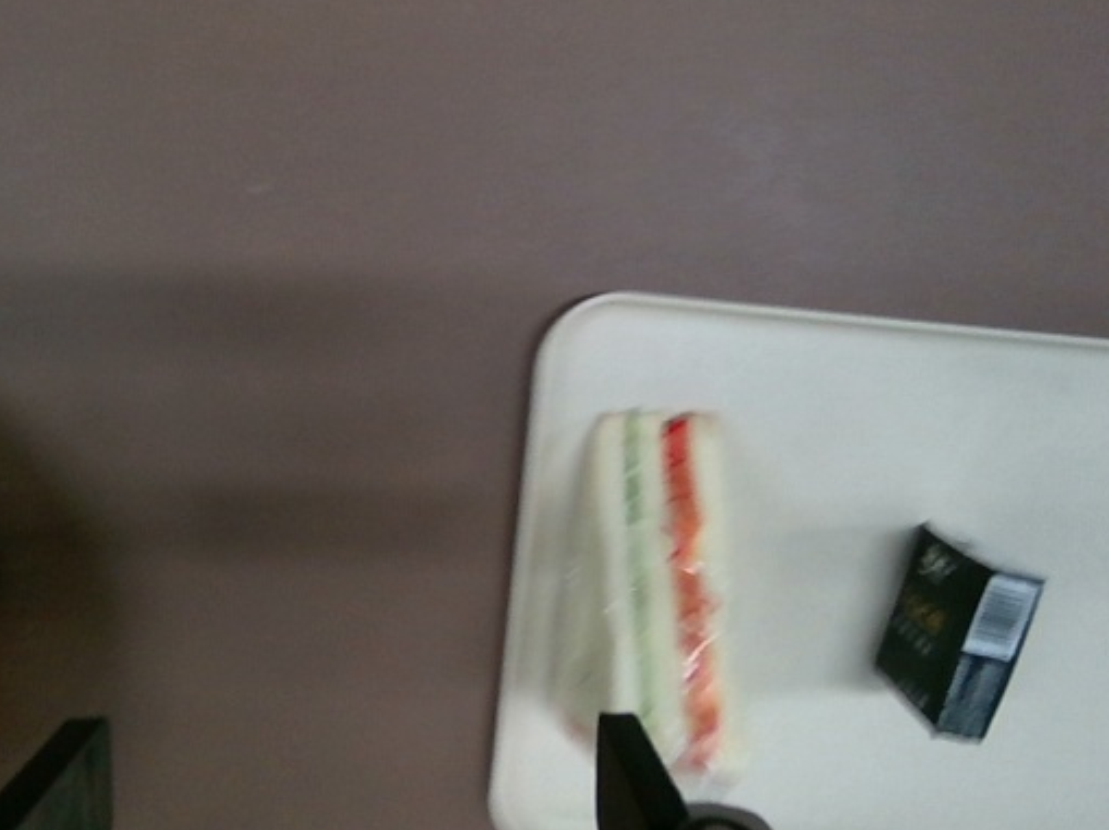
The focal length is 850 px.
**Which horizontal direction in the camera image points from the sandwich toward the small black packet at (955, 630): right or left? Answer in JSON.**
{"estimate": "right"}

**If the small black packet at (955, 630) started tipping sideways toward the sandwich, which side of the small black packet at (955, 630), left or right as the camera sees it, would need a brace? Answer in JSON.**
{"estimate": "left"}

